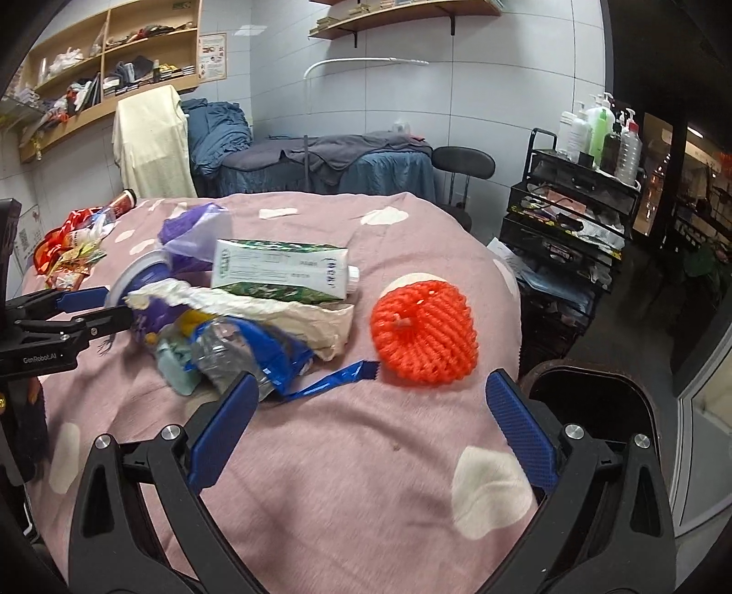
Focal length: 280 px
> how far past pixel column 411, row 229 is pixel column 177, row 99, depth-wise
0.732 meters.
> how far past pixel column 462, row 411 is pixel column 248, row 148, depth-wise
1.481 meters.
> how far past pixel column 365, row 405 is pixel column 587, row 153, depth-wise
0.421 meters.
